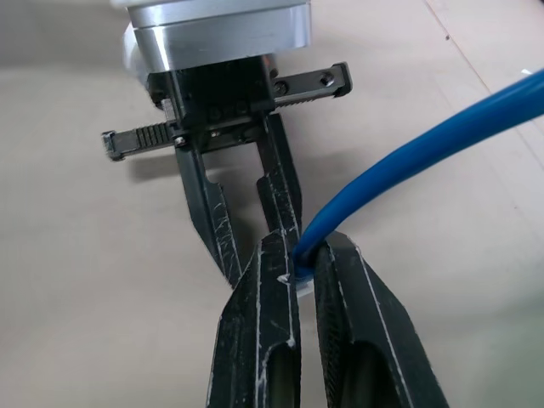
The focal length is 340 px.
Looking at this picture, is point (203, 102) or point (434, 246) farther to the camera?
point (434, 246)

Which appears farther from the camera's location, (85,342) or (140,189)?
(140,189)

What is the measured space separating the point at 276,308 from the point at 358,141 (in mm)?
140

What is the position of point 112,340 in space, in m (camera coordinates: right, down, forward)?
(-0.060, 0.052, 0.127)

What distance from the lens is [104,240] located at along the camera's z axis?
0.143 metres

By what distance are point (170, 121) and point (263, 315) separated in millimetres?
96

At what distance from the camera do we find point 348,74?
14.3 cm

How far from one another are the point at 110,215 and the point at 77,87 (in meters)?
0.077

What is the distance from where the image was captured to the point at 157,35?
8.9 cm

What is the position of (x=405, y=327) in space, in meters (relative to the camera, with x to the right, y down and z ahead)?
(0.026, 0.023, 0.062)

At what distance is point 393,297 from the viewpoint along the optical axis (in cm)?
6.8

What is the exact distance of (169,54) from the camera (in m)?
0.091

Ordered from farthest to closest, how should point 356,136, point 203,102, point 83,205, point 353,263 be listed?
point 356,136 > point 83,205 > point 203,102 > point 353,263

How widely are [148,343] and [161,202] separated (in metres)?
0.060

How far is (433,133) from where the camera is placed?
2.38 inches

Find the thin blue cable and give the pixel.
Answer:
(408,156)

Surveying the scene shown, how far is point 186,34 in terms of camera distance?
0.089 m

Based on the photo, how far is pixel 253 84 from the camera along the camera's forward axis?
121mm
